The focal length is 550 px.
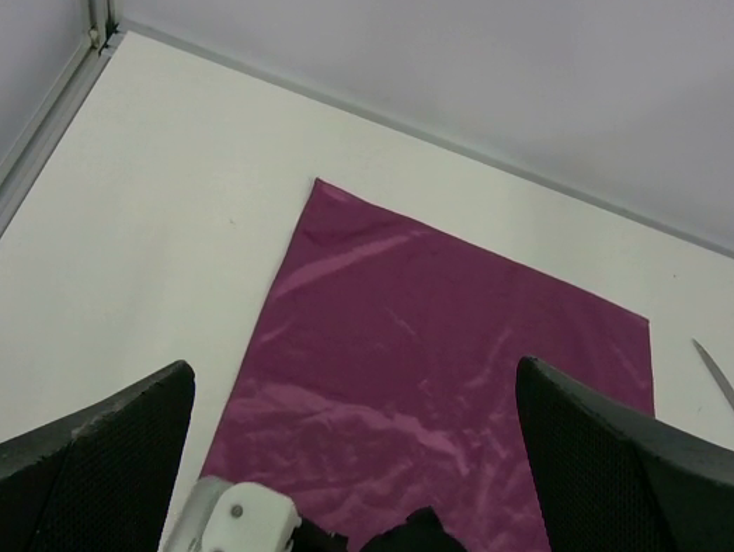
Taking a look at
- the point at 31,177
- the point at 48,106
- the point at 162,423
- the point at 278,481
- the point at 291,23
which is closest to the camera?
the point at 162,423

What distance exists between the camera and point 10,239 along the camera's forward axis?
0.51 m

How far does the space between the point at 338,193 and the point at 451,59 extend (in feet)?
0.74

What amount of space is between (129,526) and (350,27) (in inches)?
26.81

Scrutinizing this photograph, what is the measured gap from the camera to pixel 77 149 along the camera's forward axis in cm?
58.0

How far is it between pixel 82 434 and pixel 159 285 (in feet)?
1.56

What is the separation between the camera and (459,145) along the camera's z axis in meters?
0.80

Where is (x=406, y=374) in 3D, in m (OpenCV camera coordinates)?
(0.041, 0.104, 0.583)

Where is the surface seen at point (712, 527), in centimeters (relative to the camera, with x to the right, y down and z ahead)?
(4.2, 3.0, 6.6)

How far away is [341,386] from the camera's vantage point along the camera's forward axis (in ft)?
1.81

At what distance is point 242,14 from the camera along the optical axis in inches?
27.19

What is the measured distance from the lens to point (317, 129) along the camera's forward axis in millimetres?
710

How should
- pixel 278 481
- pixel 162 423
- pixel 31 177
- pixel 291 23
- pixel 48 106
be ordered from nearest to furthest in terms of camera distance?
pixel 162 423, pixel 278 481, pixel 31 177, pixel 48 106, pixel 291 23

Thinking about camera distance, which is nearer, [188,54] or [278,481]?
[278,481]

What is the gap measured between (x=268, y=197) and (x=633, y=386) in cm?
49.9

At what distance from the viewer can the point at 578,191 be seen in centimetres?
84.1

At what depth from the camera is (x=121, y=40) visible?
69.1 centimetres

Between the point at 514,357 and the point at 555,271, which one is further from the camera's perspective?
the point at 555,271

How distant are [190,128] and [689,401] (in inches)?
27.73

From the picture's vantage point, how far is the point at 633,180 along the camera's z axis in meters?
0.82

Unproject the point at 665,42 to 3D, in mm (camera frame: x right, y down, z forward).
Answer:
(344, -268, 642)

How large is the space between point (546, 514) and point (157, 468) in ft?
0.29
